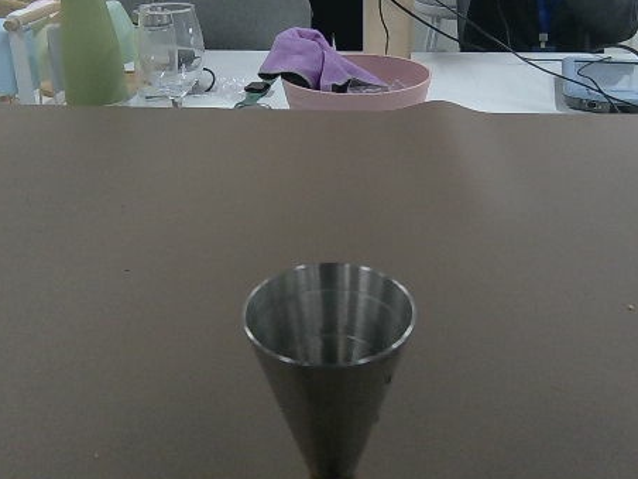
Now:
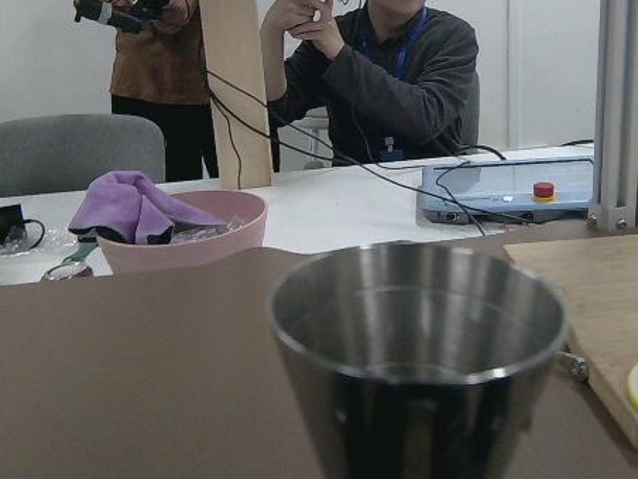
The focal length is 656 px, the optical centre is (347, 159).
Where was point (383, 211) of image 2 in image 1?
[522, 95]
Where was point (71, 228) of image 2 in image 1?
[261, 72]
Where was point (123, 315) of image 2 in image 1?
[333, 140]
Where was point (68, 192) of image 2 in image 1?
[224, 50]
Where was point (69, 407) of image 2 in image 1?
[314, 196]
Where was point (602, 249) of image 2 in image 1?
out of view
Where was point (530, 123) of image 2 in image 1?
out of view
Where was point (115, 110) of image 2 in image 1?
out of view
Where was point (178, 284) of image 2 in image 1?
[373, 123]
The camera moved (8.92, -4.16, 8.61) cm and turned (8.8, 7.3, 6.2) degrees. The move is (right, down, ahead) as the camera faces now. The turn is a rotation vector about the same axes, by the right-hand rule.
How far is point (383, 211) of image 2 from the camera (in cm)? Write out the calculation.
Same point in image 1: (522, 95)
Lens distortion: small
Corrected for the turn = (522, 95) rotated by (-8.8, -7.3, -6.2) degrees = (432, 183)
Shift in x = 432 - 383 = 49 px
Pixels from centre = 432 - 347 = 85 px
Depth = (focal length * move right - pixels from centre * move ahead) / shift = (656 * 8.92 - 85 * 8.61) / 49 = (5851.52 - 731.85) / 49 = 5119.67 / 49 = 104.5 cm
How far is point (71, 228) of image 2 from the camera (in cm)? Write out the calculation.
Same point in image 1: (261, 72)
Lens distortion: small
Corrected for the turn = (261, 72) rotated by (-8.8, -7.3, -6.2) degrees = (171, 187)
Shift in x = 171 - 71 = 100 px
Pixels from centre = 171 - 347 = -176 px
Depth = (focal length * move right - pixels from centre * move ahead) / shift = (656 * 8.92 - (-176) * 8.61) / 100 = (5851.52 - (-1515.36)) / 100 = 7366.88 / 100 = 73.7 cm
